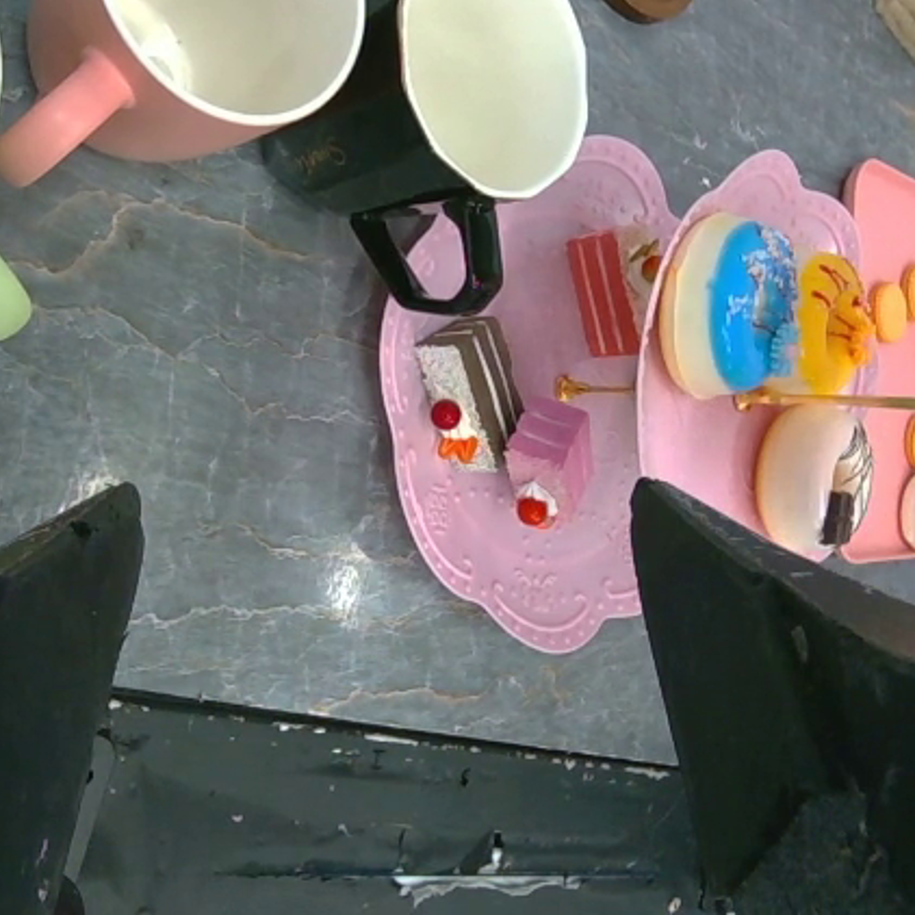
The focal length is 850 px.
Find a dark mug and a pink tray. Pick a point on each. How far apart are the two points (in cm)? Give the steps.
Dark mug: at (460, 111), depth ≈ 32.4 cm
Pink tray: at (551, 584), depth ≈ 44.0 cm
Offset in the image plane ≈ 21.4 cm
Depth offset = 44.0 − 32.4 = 11.6 cm
Distance = √(offset in the image plane² + depth offset²) = √(21.4² + 11.6²) = 24.3 cm
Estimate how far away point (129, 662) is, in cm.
31.6
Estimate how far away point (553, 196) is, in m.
0.438
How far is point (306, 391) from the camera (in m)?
0.361
